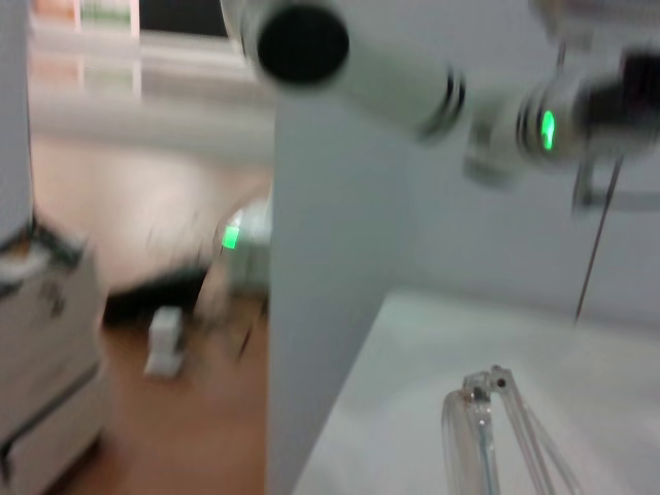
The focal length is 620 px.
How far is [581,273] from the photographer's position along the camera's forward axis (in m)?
0.657

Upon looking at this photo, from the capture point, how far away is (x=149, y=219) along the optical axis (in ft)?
6.967

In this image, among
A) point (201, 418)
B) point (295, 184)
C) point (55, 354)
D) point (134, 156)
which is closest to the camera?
point (295, 184)

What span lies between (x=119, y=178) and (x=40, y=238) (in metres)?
1.475

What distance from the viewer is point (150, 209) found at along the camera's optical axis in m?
2.189

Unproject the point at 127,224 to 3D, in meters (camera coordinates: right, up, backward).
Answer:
(-0.689, 0.082, -2.061)

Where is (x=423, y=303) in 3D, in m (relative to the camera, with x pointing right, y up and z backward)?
(0.096, -0.060, -0.691)

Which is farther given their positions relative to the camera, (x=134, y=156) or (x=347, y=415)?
(x=134, y=156)

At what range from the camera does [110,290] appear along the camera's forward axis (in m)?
1.677

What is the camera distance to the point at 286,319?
739 millimetres

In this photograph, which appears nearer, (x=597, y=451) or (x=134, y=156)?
(x=597, y=451)

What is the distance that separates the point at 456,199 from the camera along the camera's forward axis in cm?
64.8

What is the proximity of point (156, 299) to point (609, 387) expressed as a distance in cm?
136.9

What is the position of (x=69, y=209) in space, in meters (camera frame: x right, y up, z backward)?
(-0.896, 0.132, -2.111)

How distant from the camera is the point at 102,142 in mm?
2678

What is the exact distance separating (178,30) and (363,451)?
9.013 ft

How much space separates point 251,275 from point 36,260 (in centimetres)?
91.0

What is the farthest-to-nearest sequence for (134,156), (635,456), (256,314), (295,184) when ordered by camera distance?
(134,156)
(256,314)
(295,184)
(635,456)

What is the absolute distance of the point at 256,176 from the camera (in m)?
2.442

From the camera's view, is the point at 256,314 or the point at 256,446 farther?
the point at 256,314

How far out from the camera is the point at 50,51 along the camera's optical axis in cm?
258.5

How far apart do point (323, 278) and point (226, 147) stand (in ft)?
5.902

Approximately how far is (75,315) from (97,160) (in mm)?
1696
